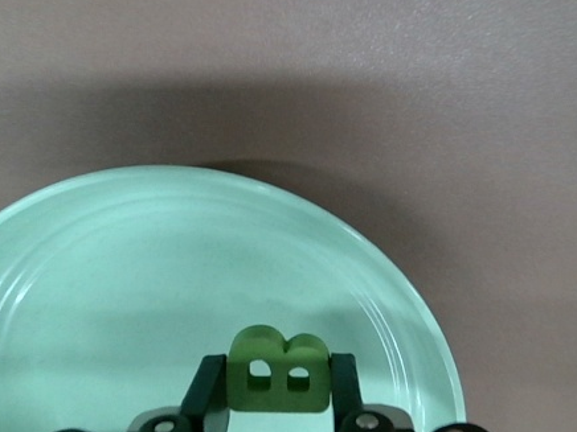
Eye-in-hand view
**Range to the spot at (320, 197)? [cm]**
Roughly 18.2 centimetres.

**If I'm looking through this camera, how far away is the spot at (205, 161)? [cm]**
Roughly 18.2 centimetres.

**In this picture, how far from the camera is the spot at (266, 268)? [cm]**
Roughly 18.7 centimetres.

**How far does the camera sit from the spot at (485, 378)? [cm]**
Roughly 19.5 centimetres.

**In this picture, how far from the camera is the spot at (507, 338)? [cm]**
Roughly 19.0 centimetres.

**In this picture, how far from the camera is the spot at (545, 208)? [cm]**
Roughly 17.6 centimetres.

